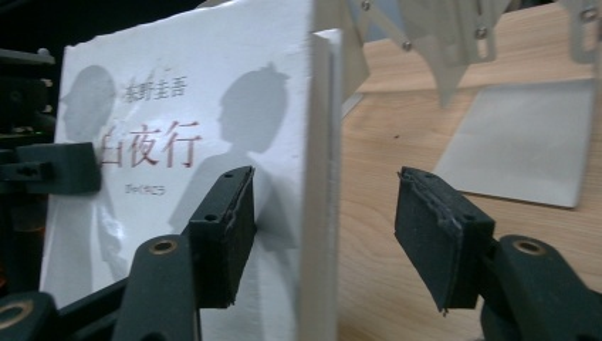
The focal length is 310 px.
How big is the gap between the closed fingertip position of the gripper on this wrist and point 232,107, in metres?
0.051

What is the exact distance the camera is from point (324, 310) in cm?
9.9

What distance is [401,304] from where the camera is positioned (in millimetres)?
171

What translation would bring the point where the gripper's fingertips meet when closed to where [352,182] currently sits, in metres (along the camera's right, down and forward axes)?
(0.037, 0.002, 0.154)

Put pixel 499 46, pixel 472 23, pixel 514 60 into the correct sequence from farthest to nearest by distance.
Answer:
pixel 499 46
pixel 514 60
pixel 472 23

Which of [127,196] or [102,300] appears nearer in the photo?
[102,300]

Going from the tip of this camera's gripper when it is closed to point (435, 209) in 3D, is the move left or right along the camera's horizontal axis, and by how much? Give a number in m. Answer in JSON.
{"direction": "right", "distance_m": 0.025}

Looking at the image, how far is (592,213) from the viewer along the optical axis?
161mm

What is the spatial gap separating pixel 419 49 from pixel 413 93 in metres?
0.122

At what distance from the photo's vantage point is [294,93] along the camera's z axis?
0.114 m

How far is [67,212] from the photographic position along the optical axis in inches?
6.41

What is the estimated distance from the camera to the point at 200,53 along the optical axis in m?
0.135

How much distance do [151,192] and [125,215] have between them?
1.9cm

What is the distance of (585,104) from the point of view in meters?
0.211

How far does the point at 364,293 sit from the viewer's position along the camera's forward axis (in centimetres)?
18.6

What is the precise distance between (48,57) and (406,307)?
281 millimetres

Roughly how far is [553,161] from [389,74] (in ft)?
0.773

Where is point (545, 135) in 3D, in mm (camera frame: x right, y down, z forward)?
(166, -24, 206)

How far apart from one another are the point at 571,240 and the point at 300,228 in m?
0.147

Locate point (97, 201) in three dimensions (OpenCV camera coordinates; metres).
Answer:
(-0.101, 0.015, 0.152)

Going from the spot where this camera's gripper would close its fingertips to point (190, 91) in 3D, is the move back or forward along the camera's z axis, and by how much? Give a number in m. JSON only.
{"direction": "forward", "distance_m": 0.022}

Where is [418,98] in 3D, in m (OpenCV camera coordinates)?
(0.123, -0.075, 0.318)

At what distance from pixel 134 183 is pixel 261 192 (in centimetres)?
6.8

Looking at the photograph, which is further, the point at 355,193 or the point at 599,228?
the point at 355,193

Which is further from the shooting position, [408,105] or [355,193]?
[408,105]

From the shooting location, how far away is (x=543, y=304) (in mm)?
50

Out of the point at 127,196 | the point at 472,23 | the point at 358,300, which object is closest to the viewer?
the point at 127,196
